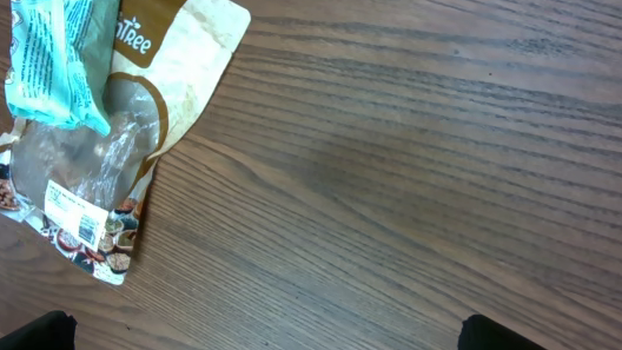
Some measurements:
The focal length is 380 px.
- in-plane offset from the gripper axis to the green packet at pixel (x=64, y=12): 14 cm to the left and 8 cm up.
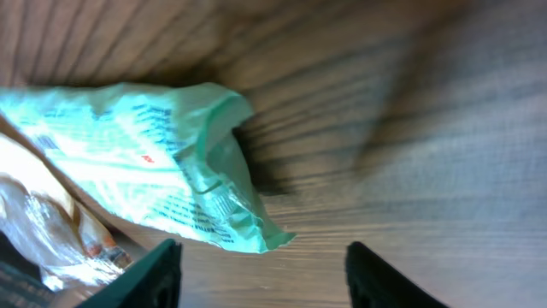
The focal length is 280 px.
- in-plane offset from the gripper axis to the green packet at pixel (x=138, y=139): 4 cm to the left and 4 cm up.
